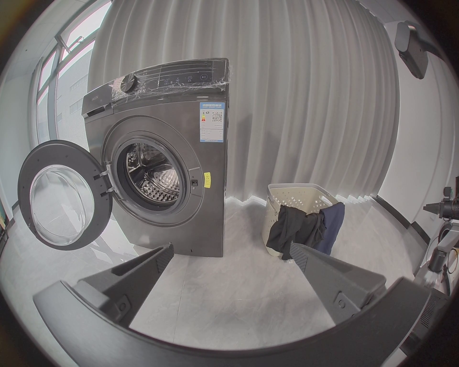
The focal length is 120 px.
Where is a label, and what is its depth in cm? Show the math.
Location: (211, 122)
Edges: (199, 121), (224, 122)
Size in pixels = √((224 - 199)² + (122 - 121)²) = 25 px
Physical size ≈ 6.6 cm
Distance from the camera = focal length · physical size / size in pixels = 120 · 6.6 / 25 = 31.7 cm
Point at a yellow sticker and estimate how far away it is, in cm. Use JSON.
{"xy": [207, 180], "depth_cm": 39.5}
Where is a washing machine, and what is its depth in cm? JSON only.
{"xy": [214, 158], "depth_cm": 36.4}
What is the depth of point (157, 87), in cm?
25.9
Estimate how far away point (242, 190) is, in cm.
105.2
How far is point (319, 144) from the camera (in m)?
0.865
